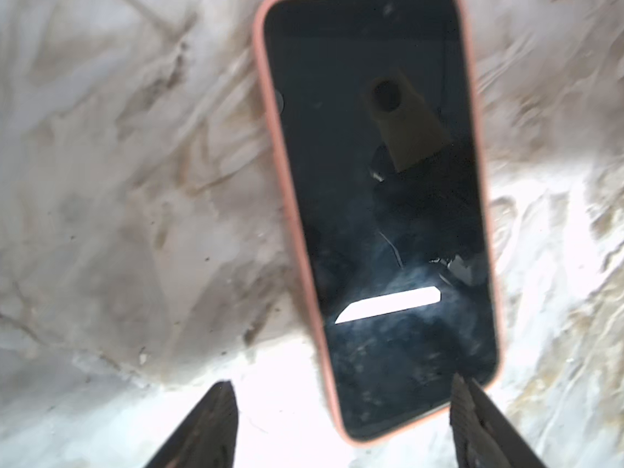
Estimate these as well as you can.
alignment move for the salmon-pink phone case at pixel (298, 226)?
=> 1.4 cm to the left; 2.5 cm up
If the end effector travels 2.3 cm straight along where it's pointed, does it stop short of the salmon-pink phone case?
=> yes
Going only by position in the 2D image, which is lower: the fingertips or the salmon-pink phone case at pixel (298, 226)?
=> the fingertips
